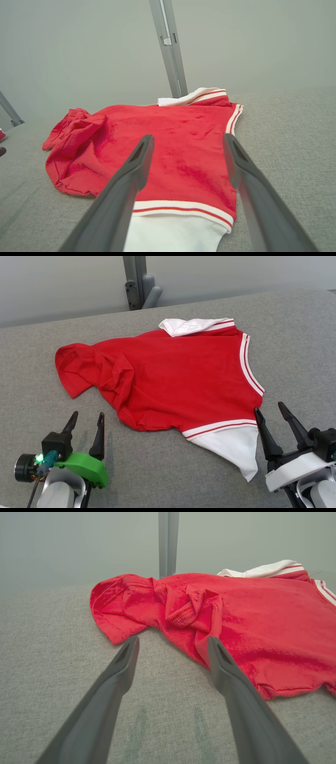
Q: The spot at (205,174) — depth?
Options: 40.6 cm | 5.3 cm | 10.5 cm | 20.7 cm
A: 20.7 cm
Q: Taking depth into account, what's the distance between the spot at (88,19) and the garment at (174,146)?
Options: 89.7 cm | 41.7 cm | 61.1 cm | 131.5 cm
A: 61.1 cm
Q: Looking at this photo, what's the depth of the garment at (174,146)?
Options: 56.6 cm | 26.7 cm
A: 26.7 cm
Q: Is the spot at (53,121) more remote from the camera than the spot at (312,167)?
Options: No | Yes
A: Yes
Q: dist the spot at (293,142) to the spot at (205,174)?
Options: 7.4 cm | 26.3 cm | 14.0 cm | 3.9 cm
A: 14.0 cm
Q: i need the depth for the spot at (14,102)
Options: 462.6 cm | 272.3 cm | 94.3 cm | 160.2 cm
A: 94.3 cm
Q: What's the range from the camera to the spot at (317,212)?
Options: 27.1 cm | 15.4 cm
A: 15.4 cm
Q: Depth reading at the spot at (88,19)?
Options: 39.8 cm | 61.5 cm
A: 61.5 cm
